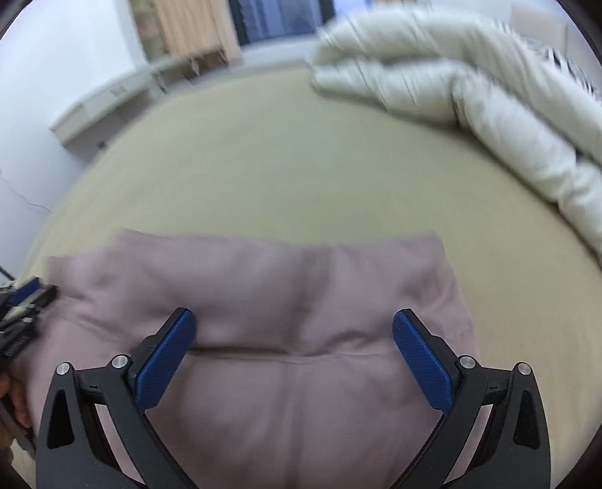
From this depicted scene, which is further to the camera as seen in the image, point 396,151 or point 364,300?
point 396,151

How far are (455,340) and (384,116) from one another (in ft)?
1.421

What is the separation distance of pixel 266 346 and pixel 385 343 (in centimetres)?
8.0

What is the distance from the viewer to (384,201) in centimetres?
25.2

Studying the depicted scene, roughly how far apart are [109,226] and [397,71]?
0.605 meters

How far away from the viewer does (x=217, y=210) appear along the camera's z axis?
27.8 cm

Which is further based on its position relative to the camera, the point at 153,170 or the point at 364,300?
the point at 153,170

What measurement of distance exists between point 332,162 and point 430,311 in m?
0.235

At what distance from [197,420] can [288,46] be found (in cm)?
268.2

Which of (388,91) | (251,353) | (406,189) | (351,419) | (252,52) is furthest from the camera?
(252,52)

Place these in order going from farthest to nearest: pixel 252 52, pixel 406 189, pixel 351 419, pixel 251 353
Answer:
pixel 252 52
pixel 406 189
pixel 251 353
pixel 351 419

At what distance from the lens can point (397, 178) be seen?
27.7 cm

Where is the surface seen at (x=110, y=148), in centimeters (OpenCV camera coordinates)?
(-73.2, -36.8, 63.8)

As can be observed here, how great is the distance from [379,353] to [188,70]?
9.576 feet

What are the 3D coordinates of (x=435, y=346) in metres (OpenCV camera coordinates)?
(0.054, 0.041, 0.078)

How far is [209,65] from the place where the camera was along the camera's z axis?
1.869 meters

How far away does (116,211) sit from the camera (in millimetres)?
324

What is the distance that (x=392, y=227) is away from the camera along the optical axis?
0.743 ft

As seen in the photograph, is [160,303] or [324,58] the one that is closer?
[160,303]

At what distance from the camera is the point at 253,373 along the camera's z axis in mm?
138

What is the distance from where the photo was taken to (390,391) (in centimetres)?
12.2

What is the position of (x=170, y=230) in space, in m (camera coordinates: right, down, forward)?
(-0.163, -0.017, 0.266)

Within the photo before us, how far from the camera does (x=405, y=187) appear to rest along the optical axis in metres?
0.264
